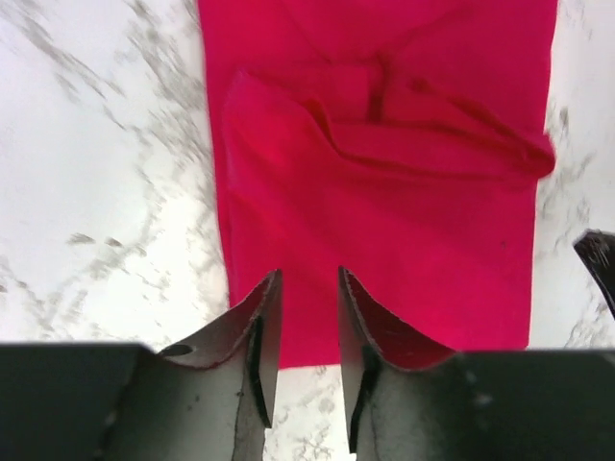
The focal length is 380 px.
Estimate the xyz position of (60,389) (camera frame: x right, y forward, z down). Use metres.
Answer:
(-0.022, 0.032, 0.013)

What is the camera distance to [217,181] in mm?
251

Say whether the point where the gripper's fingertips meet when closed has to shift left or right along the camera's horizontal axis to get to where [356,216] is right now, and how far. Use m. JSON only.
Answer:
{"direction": "right", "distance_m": 0.032}

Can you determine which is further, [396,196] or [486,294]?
[486,294]

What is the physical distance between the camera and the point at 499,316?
29.5 centimetres

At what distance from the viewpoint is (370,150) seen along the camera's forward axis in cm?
25.9

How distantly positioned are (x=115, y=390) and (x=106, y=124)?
0.25 meters

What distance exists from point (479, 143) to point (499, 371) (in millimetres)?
266

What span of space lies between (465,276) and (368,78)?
160 mm

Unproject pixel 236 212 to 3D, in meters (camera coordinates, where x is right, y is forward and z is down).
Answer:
(-0.051, 0.254, -0.013)

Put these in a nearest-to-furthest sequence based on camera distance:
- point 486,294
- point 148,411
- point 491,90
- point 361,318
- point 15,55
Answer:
1. point 148,411
2. point 361,318
3. point 15,55
4. point 491,90
5. point 486,294

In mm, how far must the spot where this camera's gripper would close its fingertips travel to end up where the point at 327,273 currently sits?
119

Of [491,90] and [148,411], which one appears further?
[491,90]

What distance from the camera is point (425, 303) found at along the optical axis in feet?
0.93

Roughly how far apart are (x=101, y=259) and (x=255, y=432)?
0.22 metres

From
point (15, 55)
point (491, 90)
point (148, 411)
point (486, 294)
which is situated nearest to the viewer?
point (148, 411)

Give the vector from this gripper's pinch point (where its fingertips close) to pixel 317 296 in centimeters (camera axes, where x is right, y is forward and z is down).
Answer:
(0.5, 11.9, 2.7)

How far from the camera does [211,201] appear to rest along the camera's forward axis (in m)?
0.26

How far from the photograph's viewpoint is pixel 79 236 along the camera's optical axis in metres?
0.25

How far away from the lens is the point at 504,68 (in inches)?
10.40

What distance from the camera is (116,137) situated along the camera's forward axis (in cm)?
24.1

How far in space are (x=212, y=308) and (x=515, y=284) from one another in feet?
0.76

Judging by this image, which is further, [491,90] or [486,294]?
[486,294]

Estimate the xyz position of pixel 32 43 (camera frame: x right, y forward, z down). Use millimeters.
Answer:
(-170, 226, -114)

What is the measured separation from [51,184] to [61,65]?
0.07 metres

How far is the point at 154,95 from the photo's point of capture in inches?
9.46

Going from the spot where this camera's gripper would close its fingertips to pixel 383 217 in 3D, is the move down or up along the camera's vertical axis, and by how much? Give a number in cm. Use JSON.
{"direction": "up", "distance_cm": 2.9}
